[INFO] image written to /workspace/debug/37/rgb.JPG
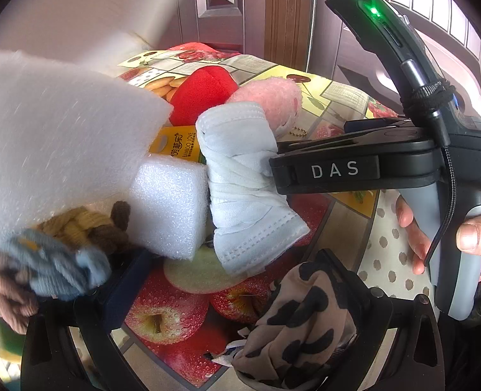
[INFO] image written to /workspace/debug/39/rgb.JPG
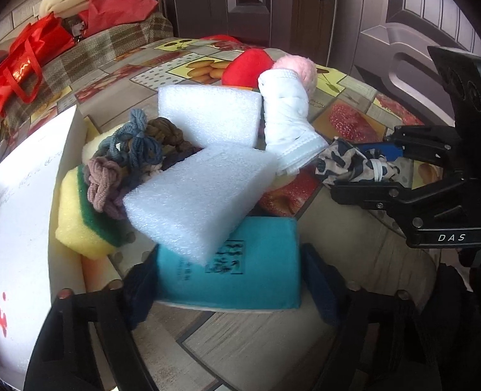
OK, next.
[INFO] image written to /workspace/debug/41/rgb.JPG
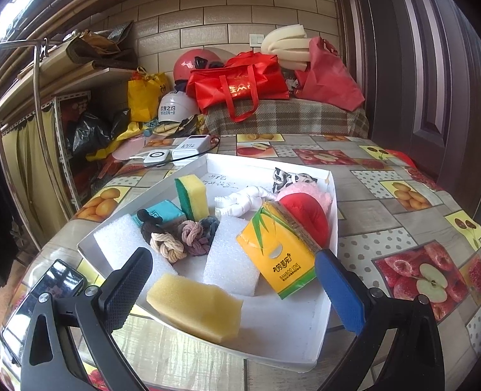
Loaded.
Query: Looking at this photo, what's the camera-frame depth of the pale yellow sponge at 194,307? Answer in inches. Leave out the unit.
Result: 4.0
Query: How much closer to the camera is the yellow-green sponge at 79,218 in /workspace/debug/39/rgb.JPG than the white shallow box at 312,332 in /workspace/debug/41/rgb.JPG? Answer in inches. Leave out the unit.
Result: 1.7
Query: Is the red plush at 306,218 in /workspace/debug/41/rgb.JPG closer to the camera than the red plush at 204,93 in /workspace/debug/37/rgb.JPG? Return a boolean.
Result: false
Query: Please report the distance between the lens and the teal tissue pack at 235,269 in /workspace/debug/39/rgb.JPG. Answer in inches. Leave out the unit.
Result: 3.5
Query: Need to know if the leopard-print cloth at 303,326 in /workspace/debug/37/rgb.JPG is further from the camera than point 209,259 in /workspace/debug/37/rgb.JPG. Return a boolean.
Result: false
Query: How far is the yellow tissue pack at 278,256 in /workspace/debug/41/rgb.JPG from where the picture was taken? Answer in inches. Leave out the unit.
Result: 5.9
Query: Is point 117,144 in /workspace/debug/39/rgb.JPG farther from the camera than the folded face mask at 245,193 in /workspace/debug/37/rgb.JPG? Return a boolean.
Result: true
